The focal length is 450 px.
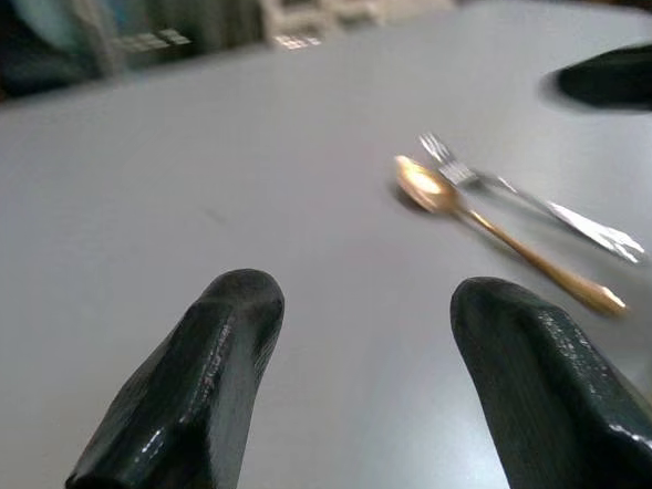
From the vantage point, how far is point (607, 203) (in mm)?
329

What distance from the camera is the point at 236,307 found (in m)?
0.078

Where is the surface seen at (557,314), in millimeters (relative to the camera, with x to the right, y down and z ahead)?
(38, 11, 73)

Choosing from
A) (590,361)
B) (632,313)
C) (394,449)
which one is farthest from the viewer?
(632,313)

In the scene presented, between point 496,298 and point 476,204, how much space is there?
0.268 metres

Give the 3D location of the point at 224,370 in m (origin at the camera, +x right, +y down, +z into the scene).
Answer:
(-0.015, 0.018, 0.065)

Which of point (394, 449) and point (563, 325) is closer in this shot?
point (563, 325)

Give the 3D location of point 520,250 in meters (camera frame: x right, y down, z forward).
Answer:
(0.126, 0.004, 0.289)

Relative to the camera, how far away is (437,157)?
1.302 feet

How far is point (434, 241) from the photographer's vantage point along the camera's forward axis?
306 mm

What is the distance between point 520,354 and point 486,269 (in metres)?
0.221

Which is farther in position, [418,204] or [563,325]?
[418,204]

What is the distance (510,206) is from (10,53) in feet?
3.073

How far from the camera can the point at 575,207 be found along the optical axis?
0.327m

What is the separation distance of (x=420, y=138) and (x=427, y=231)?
5.66 inches

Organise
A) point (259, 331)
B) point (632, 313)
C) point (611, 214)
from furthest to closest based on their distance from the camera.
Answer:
point (611, 214)
point (632, 313)
point (259, 331)

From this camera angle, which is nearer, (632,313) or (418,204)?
(632,313)

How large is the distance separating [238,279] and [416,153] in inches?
13.23

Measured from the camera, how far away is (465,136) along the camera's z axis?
0.424 m

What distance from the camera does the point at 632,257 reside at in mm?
283

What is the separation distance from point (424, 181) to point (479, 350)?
26.3 centimetres

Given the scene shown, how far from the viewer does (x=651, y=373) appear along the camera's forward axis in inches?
8.63

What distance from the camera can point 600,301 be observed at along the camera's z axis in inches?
9.89
